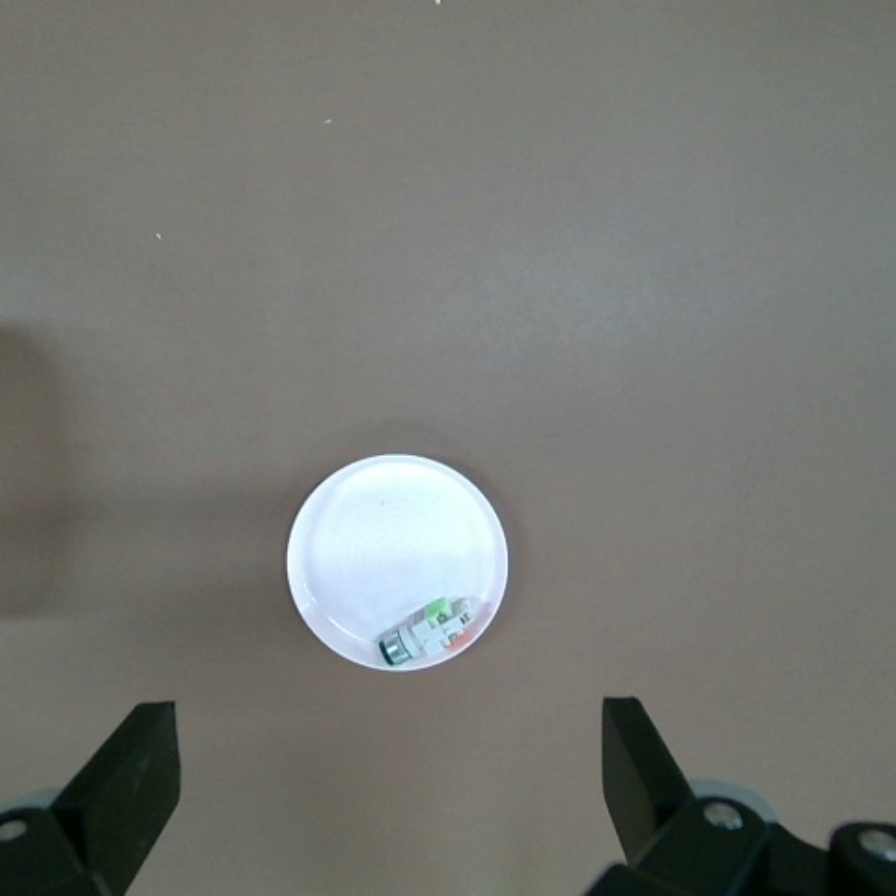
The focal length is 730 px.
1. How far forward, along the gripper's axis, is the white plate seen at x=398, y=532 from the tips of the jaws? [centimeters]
That'd be 44.4 cm.
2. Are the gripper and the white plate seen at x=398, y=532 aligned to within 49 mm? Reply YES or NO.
NO.
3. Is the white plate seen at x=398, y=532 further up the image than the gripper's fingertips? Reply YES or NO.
YES.
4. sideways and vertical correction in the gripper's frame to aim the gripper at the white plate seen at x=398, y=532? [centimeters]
It's 1.8 cm left and 6.1 cm down.
